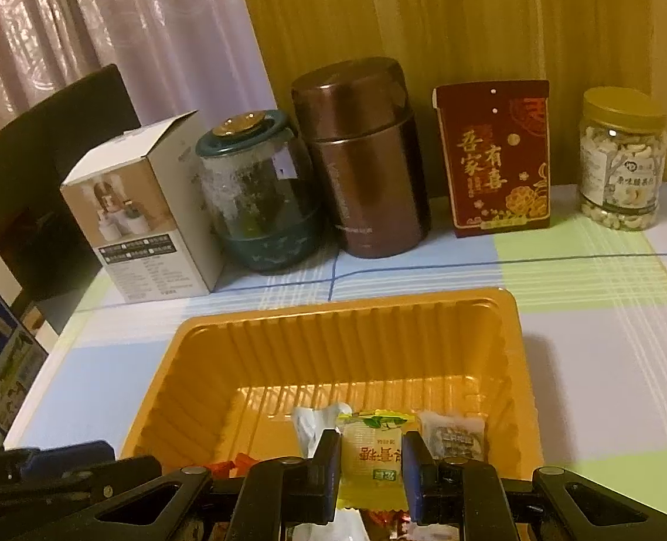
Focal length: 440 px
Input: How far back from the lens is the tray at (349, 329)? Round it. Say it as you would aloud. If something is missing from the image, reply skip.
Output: Thirteen inches.
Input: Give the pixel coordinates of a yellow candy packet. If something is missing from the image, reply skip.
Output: (373, 454)
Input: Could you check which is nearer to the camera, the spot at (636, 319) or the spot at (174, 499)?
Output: The spot at (174, 499).
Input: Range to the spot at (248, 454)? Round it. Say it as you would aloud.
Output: Twelve inches.
